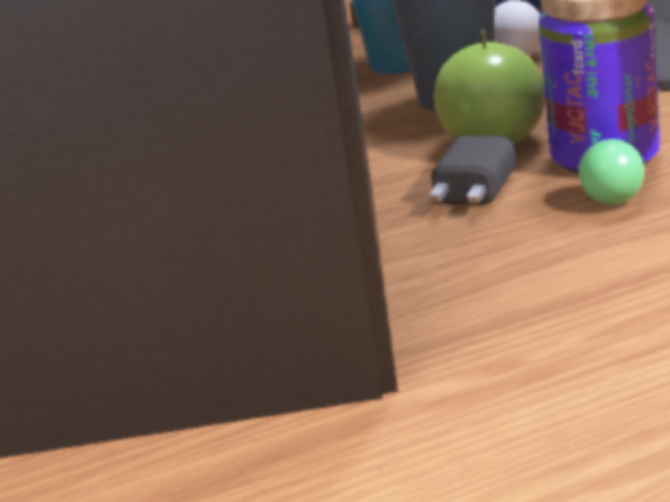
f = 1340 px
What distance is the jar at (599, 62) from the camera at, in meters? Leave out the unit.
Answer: 0.722
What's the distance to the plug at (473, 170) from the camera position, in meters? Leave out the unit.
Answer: 0.738
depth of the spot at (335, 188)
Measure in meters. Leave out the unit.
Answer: 0.544
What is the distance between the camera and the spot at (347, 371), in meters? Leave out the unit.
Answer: 0.583
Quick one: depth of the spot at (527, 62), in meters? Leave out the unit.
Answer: 0.791
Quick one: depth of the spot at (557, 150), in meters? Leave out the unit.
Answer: 0.766
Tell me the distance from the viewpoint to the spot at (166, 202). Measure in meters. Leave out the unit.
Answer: 0.545
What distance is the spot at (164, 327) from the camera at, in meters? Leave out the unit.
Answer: 0.570
